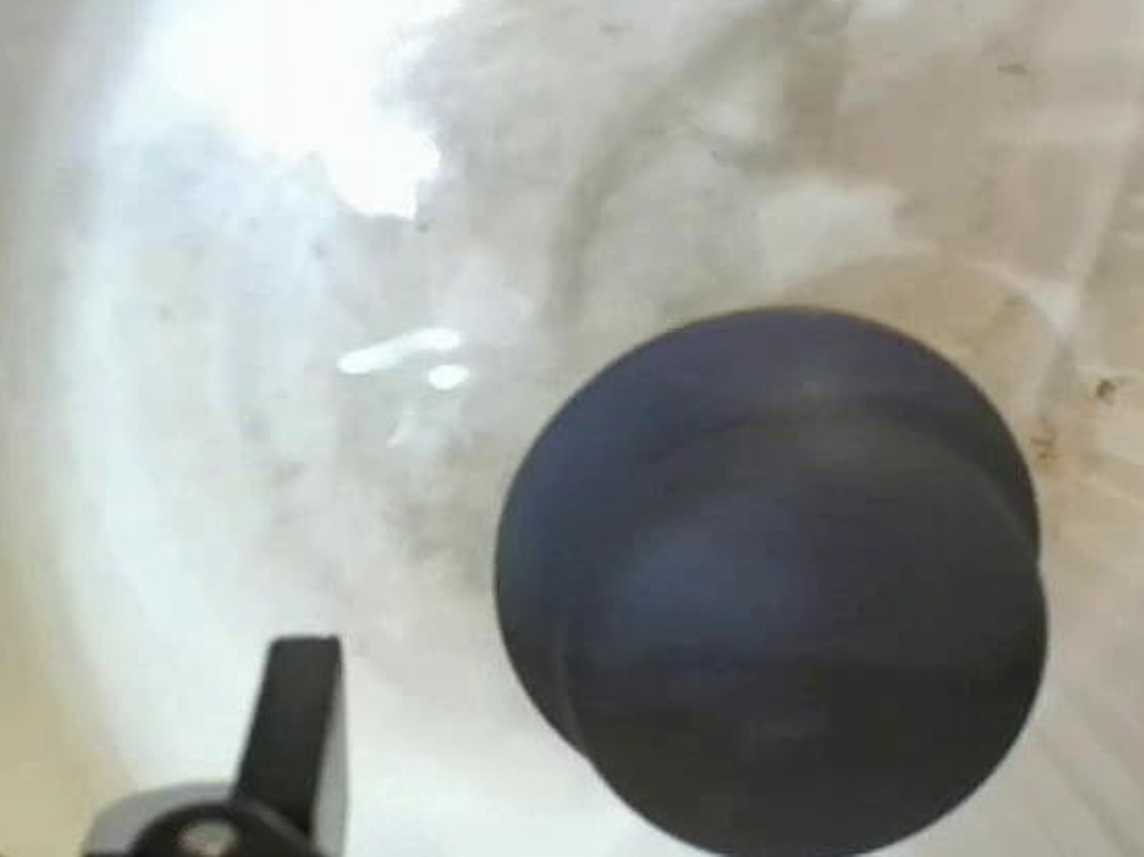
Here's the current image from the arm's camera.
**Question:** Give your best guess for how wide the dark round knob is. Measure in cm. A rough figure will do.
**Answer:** 6 cm

